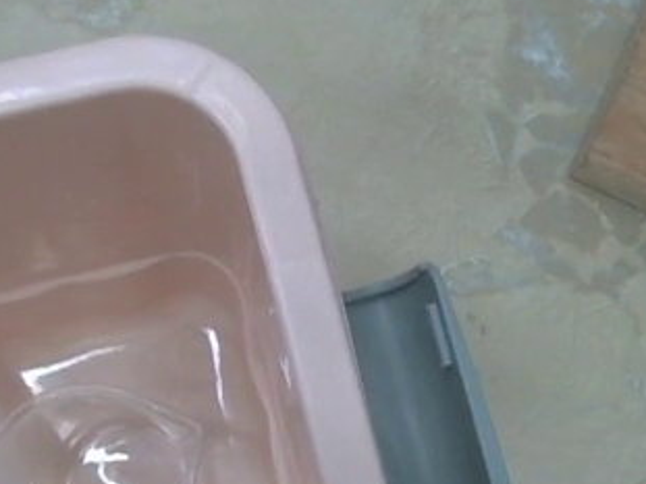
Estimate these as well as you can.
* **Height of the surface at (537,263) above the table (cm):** 0.0
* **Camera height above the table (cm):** 31.1
